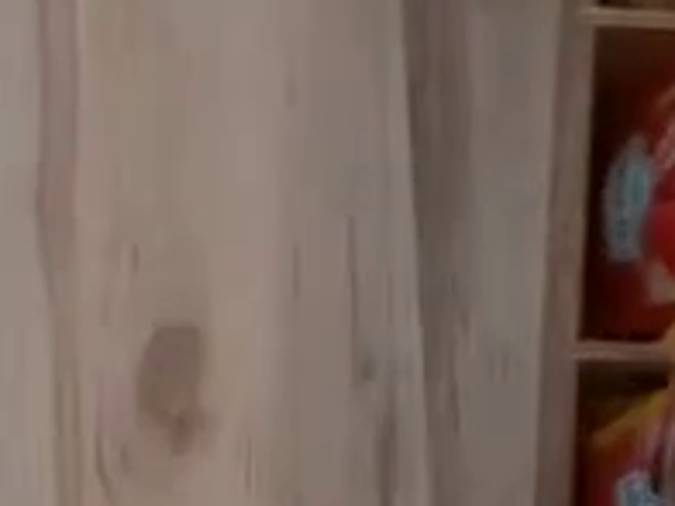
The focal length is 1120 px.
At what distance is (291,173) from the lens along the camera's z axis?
31.7 cm

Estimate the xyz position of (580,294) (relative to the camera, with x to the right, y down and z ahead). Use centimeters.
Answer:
(5.7, 0.9, 26.5)

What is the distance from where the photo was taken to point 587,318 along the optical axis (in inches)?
10.34

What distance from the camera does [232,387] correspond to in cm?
30.6

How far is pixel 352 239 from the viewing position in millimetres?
308

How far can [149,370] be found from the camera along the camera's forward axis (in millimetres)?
312

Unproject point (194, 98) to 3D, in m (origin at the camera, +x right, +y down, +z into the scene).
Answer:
(-0.035, -0.040, 0.328)

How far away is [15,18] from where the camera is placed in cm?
34.5

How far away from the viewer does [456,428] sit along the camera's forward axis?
289 mm

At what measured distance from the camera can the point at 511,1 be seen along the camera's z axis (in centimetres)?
31.5

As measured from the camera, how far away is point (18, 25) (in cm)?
34.5

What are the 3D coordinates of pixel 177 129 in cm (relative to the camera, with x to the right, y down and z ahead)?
(-3.9, -3.2, 32.7)
